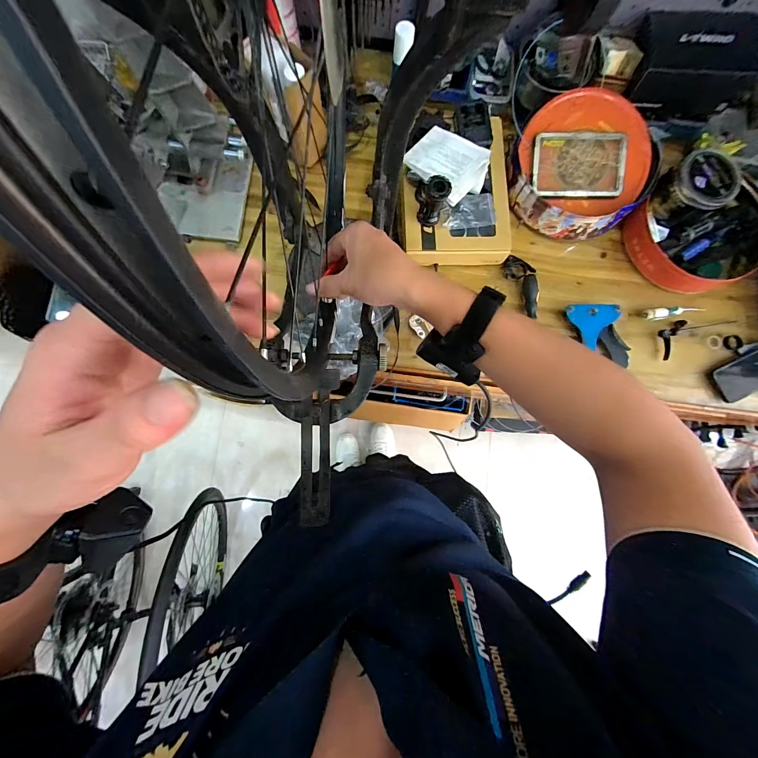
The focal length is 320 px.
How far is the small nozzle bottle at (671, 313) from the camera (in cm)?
69.2
